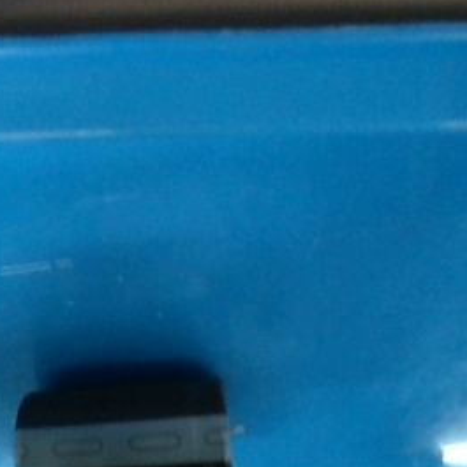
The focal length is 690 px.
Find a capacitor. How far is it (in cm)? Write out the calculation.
Location: (124, 455)
Endpoints: (17, 457), (229, 442)
Apparent size = sqrt((229 - 17)^2 + (457 - 442)^2) = 213 px
Real size: about 4.4 cm
Distance = focal length * real size / apparent size = 690 * 4.4 / 213 = 14.3 cm
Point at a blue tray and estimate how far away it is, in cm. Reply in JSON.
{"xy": [427, 245], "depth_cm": 13.8}
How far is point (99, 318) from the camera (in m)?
0.151
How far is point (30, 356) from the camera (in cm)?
15.9
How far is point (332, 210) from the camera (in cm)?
13.3
